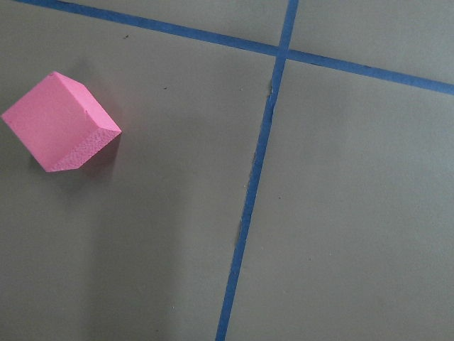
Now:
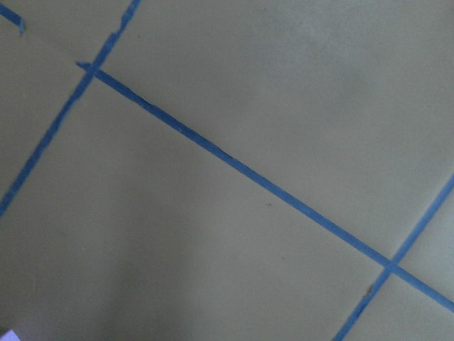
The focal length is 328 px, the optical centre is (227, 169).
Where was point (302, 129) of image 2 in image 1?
out of view
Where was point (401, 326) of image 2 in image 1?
[322, 113]
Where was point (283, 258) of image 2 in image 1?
[166, 87]
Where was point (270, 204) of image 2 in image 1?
[129, 37]
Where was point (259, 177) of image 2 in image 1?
[107, 12]
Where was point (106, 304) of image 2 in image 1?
[7, 205]
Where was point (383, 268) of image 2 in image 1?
[275, 57]
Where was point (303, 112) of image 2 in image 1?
out of view
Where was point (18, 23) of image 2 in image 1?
out of view
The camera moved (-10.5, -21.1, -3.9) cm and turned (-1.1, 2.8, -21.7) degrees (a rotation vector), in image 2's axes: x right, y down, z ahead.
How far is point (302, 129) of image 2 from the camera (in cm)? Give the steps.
In image 1: out of view, so can't triangulate
Depth by eye: about 36.2 cm
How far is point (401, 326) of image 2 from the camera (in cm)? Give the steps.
In image 1: (322, 113)
Lens distortion: small
Corrected for the turn = (322, 113) rotated by (1.1, -2.8, 21.7) degrees = (320, 143)
Shift in y = 143 - 326 = -183 px
Pixels from centre = 143 - 169 = -26 px
Depth = (focal length * move down - pixels from centre * move ahead) / shift = (328 * (-21.1) - (-26) * (-3.9)) / (-183) = (-6920.8 - 101.4) / (-183) = -7022.2 / (-183) = 38.4 cm
